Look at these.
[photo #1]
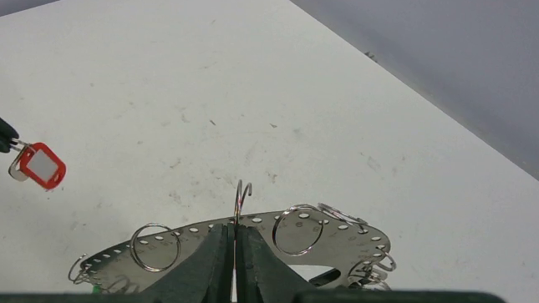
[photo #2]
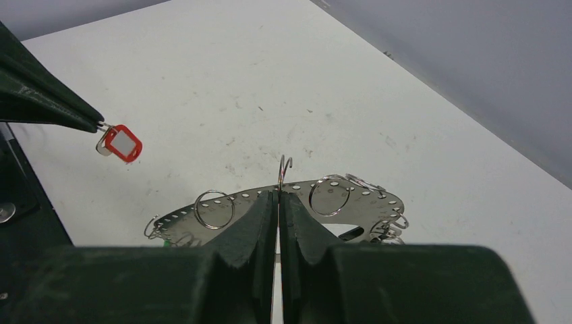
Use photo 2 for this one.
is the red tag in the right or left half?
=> left
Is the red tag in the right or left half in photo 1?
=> left
